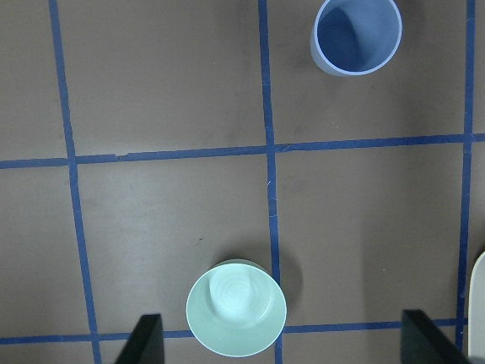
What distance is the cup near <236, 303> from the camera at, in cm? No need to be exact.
51 centimeters
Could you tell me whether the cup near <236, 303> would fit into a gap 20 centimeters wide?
Yes
